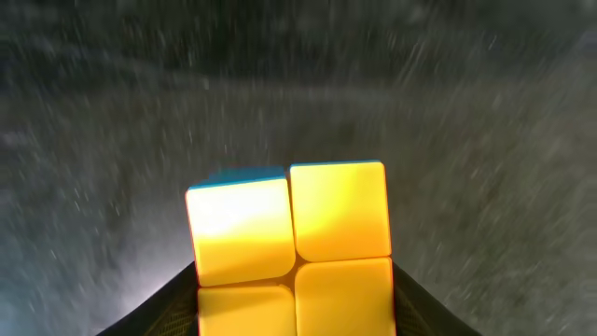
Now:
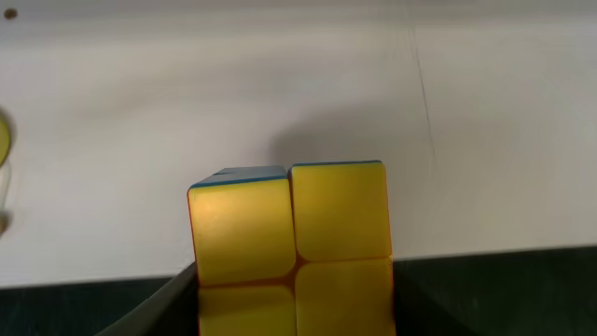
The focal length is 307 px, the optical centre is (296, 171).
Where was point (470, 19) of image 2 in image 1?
out of view
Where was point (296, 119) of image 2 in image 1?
out of view
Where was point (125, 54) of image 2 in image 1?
out of view
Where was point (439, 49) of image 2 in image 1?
out of view
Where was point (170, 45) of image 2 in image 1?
out of view
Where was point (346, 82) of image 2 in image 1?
out of view
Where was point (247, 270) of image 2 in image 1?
moved
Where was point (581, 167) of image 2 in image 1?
out of view
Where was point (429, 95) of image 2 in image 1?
out of view
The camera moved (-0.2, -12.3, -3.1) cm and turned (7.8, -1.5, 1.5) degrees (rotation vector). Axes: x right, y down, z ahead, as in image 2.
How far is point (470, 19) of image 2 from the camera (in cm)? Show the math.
In image 1: out of view, so can't triangulate
Depth ≈ 20.0 cm
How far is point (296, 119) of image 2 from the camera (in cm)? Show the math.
In image 1: out of view, so can't triangulate
Depth ≈ 17.9 cm
